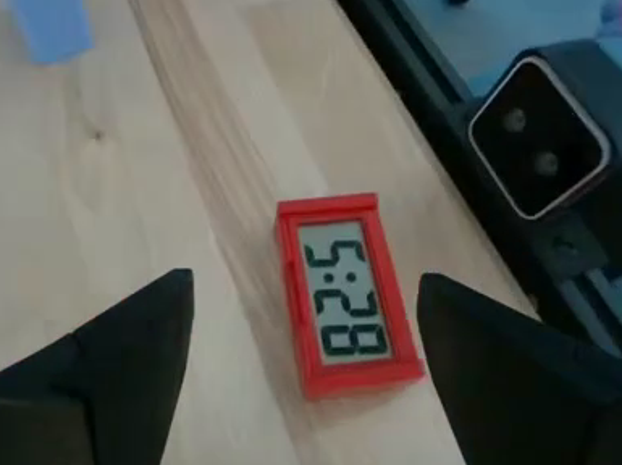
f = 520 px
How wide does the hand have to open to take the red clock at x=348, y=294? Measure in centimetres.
It measures about 3.5 cm.
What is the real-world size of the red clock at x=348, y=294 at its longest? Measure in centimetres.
I make the red clock at x=348, y=294 about 6.2 cm.
